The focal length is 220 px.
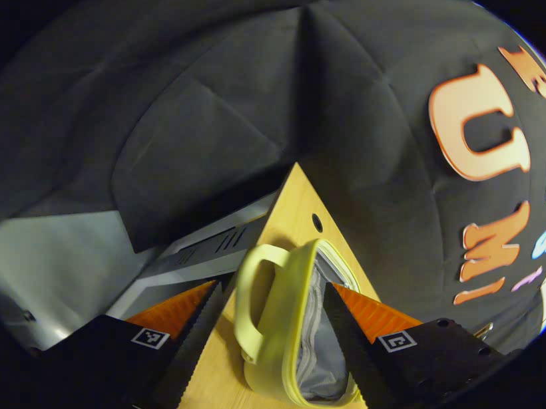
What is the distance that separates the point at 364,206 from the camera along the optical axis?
25.26 inches

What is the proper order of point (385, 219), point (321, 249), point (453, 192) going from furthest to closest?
point (385, 219) → point (453, 192) → point (321, 249)

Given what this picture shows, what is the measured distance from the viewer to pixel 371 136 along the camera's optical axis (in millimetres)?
498

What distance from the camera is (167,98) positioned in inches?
17.15

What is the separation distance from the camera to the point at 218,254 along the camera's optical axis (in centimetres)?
47.8

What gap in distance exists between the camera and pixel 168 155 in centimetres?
58.0

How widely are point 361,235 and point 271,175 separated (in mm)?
413

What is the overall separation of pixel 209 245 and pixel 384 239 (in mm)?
588

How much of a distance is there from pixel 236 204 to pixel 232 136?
35.5 centimetres

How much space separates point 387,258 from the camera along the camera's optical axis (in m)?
0.721

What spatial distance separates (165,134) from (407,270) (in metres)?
1.023

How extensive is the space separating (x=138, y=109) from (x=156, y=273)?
2.208 feet

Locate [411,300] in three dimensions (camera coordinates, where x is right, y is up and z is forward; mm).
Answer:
(680, -545, 792)

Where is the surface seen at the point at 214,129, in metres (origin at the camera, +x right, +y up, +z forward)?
(-0.166, 0.242, 0.555)

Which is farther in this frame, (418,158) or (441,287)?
(441,287)

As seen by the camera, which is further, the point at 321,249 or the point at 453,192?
the point at 453,192

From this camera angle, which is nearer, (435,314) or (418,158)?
(418,158)

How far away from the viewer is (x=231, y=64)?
401 millimetres

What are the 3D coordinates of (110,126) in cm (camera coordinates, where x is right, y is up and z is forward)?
(-45.5, 24.4, 42.6)

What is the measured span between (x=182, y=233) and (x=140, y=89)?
0.748 meters

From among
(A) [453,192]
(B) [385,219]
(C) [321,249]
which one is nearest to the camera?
(C) [321,249]

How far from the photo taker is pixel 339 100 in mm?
464

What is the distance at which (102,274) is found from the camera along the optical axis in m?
0.699
